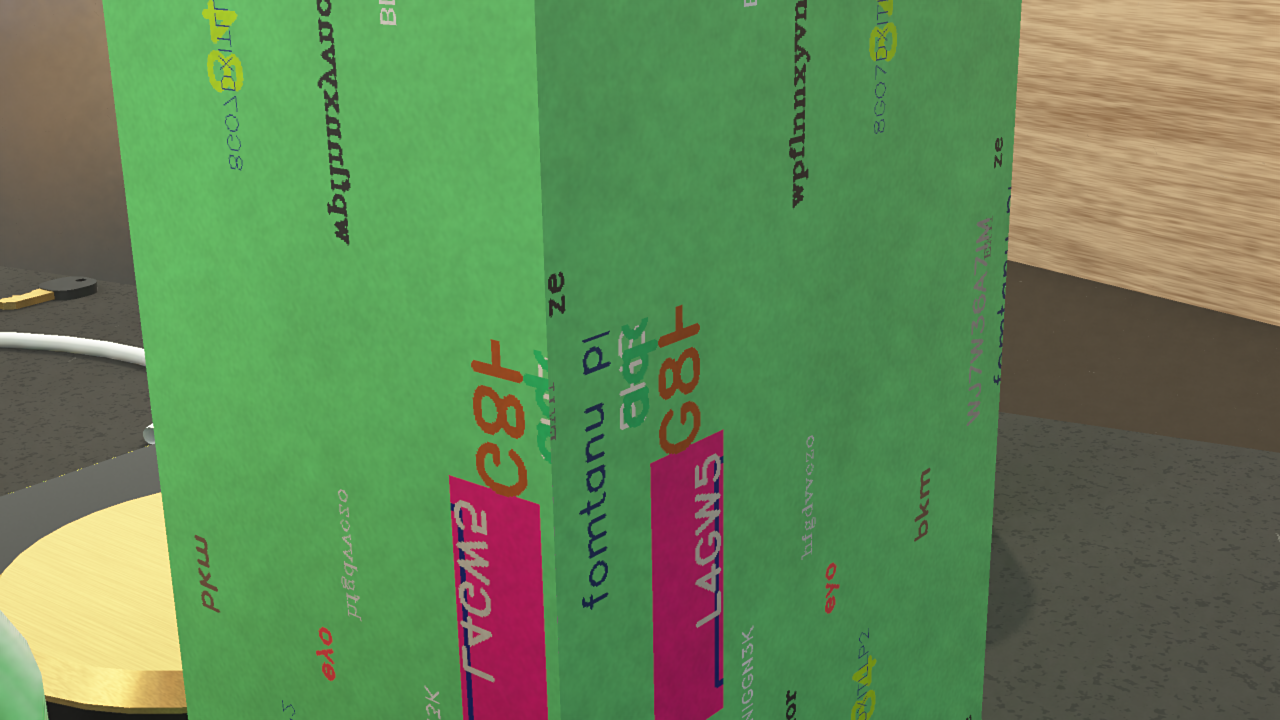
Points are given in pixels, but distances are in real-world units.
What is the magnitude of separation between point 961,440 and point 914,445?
0.013 meters

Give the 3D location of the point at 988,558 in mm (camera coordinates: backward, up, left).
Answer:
(-226, -29, -50)

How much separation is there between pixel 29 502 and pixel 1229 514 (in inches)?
11.18

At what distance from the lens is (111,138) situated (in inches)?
116.28

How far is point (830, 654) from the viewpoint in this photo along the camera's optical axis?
7.66 inches

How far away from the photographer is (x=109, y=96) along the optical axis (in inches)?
115.46

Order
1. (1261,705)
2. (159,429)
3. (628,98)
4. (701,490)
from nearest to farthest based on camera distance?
1. (628,98)
2. (701,490)
3. (159,429)
4. (1261,705)

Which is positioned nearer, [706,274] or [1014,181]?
[706,274]

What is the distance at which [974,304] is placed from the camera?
20.7 centimetres

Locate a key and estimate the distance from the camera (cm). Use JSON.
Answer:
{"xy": [53, 292], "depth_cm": 57.1}

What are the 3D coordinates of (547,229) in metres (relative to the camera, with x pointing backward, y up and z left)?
(-0.140, 0.012, 0.008)

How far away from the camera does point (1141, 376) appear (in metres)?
2.505

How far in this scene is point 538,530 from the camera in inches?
5.88

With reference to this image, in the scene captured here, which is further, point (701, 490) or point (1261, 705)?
point (1261, 705)

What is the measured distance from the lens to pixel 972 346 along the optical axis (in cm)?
20.9

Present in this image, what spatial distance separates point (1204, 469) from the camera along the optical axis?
1.307 feet

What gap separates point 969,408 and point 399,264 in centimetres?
9.2
